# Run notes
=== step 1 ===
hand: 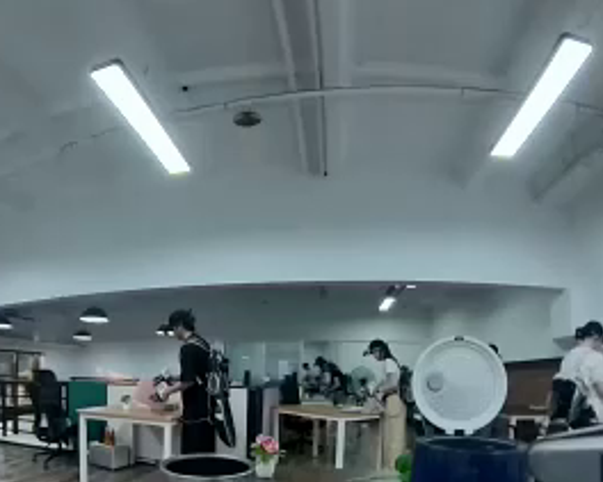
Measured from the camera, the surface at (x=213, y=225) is 396 cm away.
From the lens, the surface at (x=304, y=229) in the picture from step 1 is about 385 cm away.
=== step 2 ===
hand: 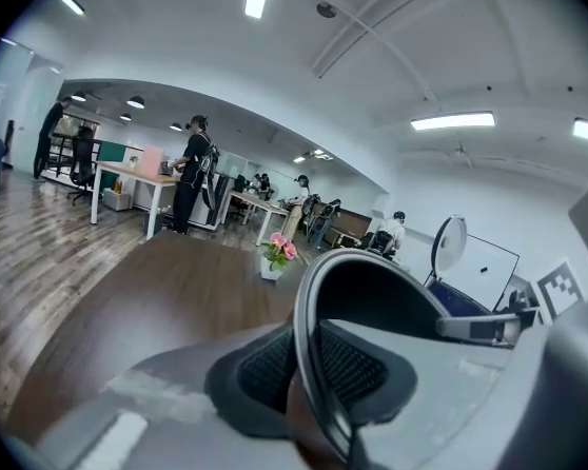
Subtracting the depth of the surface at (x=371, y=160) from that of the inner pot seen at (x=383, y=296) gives -282 cm.
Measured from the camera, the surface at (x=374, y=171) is 308 cm away.
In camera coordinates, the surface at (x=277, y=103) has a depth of 222 cm.
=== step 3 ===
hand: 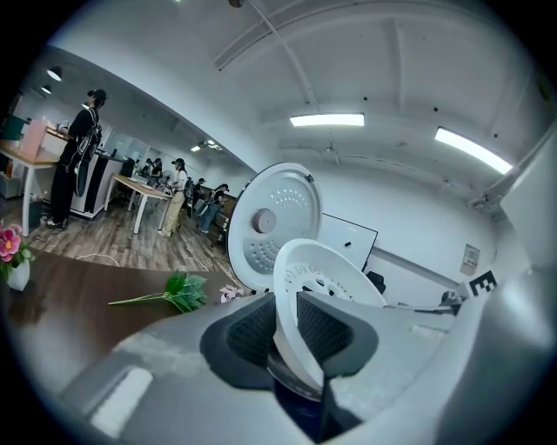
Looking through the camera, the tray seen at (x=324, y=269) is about 17 cm away.
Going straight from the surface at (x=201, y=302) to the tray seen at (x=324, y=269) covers 41 cm.
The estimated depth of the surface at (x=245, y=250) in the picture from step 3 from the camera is 21 cm.
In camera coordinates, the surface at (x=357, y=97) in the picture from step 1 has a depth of 314 cm.
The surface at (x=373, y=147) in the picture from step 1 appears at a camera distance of 377 cm.
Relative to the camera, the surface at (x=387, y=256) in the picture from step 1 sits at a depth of 367 cm.
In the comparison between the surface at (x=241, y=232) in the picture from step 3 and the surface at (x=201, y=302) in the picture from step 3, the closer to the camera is the surface at (x=241, y=232) in the picture from step 3.
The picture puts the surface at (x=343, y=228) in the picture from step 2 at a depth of 470 cm.
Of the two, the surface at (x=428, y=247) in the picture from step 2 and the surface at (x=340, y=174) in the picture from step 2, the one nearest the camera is the surface at (x=428, y=247) in the picture from step 2.
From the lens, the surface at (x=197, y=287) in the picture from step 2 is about 34 cm away.
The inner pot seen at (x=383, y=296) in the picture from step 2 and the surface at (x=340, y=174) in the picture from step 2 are 575 cm apart.
